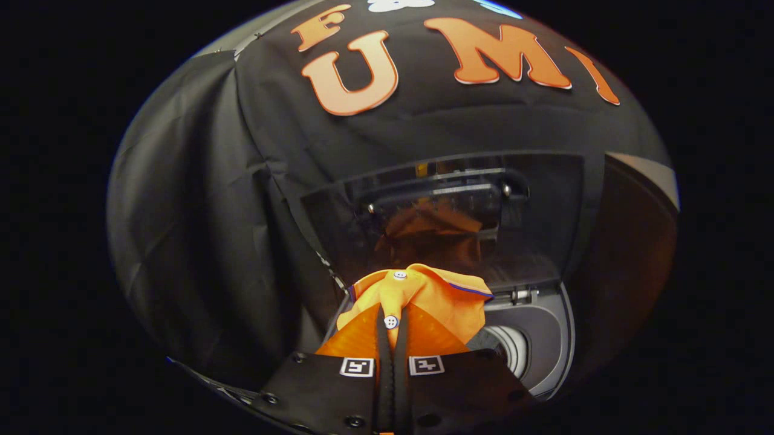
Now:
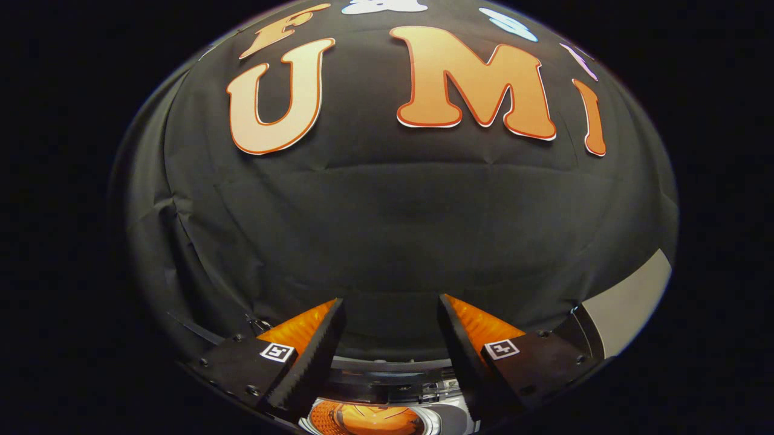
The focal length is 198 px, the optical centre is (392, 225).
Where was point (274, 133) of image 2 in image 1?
[363, 98]
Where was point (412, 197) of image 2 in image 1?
[480, 132]
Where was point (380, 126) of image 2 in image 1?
[445, 85]
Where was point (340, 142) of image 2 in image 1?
[419, 98]
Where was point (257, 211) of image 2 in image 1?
[353, 160]
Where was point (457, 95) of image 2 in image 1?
[490, 62]
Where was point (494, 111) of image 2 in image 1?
[519, 70]
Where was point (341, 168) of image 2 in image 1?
[423, 115]
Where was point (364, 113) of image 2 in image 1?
[431, 77]
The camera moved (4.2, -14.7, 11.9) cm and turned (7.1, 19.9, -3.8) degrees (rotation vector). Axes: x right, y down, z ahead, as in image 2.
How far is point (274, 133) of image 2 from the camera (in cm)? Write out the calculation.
In image 1: (363, 98)
Lens distortion: too large to triangulate
Estimated depth ≈ 33.3 cm
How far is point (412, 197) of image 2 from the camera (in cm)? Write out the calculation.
In image 1: (480, 132)
Lens distortion: too large to triangulate
Estimated depth ≈ 40.3 cm
